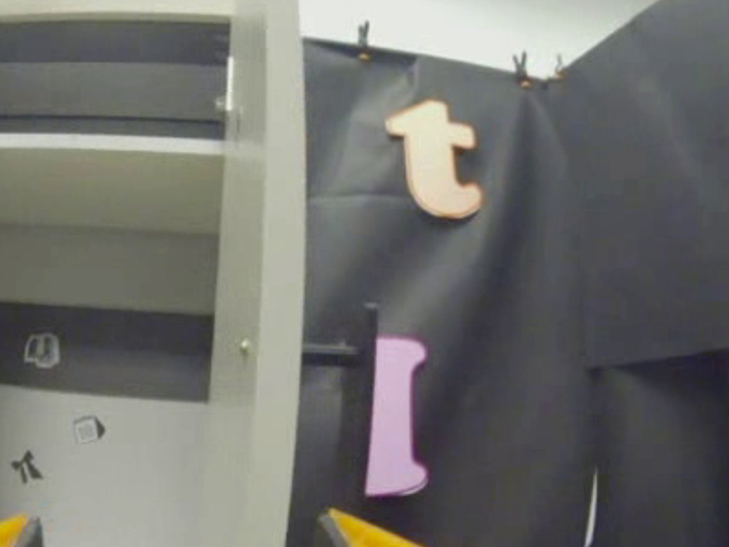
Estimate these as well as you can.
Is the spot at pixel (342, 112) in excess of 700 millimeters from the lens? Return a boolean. true
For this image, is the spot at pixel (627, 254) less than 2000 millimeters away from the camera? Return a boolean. true
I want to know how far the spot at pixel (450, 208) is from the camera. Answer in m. ~1.14 meters
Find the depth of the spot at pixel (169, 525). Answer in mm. ~653 millimeters
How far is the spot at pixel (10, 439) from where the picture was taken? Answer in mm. ~620 millimeters
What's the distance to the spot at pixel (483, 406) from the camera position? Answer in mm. ~1050 millimeters
